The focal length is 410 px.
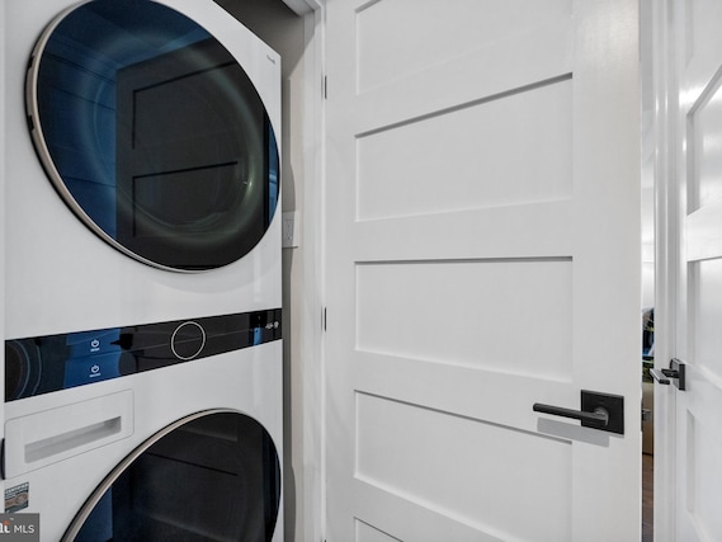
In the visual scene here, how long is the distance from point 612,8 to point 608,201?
412mm

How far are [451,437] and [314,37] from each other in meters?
1.35

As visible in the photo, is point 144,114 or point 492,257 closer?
point 144,114

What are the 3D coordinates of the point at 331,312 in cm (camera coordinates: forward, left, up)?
(139, 10, -14)

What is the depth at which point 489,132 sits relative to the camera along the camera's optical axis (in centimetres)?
105

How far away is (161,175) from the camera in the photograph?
88cm

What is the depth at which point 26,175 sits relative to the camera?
26.0 inches

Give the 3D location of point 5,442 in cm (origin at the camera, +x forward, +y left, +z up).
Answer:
(62, 54, -26)

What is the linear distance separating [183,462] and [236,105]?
35.3 inches

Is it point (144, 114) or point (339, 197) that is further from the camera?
point (339, 197)

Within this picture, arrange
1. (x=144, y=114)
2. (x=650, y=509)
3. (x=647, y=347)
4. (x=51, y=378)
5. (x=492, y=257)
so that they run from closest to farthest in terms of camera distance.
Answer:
(x=51, y=378), (x=144, y=114), (x=492, y=257), (x=650, y=509), (x=647, y=347)

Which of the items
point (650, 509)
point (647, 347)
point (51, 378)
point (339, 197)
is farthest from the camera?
point (647, 347)

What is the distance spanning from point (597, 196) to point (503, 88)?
1.17 feet

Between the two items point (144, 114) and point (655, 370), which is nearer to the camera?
point (144, 114)

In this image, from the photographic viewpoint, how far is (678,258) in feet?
3.32

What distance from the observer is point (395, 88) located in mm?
1206

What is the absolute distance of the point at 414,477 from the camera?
119 cm

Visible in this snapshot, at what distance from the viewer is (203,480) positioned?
3.19ft

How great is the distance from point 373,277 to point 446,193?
34cm

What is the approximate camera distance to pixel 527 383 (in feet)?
3.23

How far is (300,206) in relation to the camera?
4.69 feet

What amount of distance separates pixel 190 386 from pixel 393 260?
64 cm

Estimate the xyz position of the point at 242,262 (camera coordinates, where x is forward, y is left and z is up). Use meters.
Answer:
(1.10, 0.32, 0.02)
